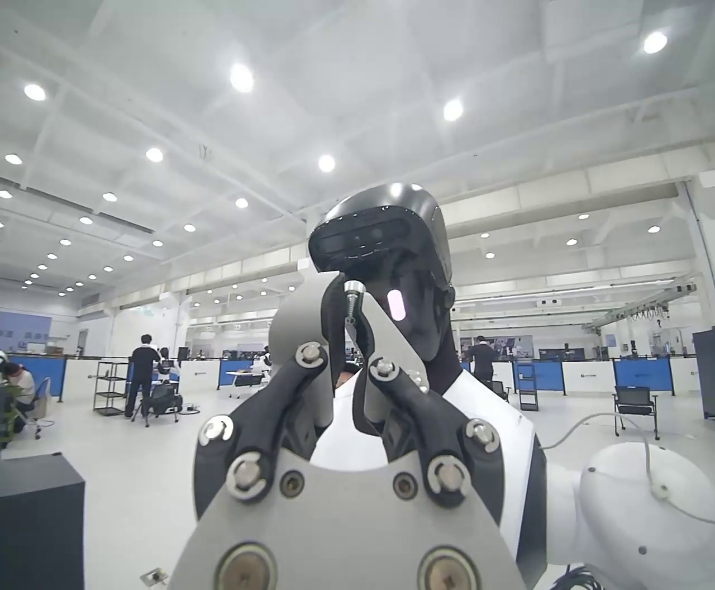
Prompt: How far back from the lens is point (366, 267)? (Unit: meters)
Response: 0.299 m

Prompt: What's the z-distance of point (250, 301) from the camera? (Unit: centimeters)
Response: 679.8 cm

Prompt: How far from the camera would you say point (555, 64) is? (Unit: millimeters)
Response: 2563 mm

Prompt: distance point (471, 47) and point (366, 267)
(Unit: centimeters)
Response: 353.9 cm

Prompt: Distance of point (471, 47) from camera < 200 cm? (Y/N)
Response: N

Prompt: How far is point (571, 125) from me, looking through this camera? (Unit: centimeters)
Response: 320.1 cm

